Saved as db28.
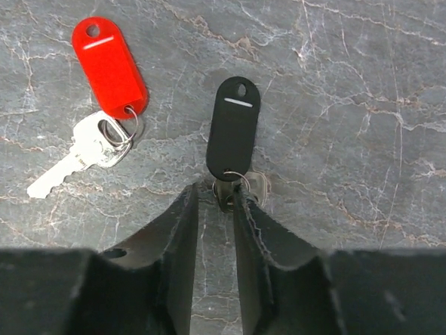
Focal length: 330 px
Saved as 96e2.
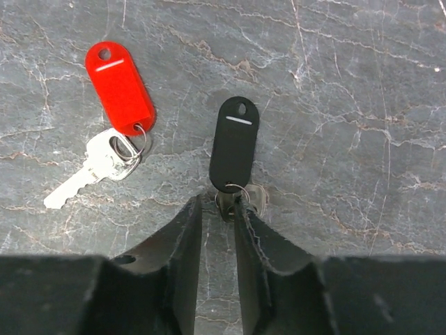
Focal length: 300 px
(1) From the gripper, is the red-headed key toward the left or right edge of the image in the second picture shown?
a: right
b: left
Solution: b
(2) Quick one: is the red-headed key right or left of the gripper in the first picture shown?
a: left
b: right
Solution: a
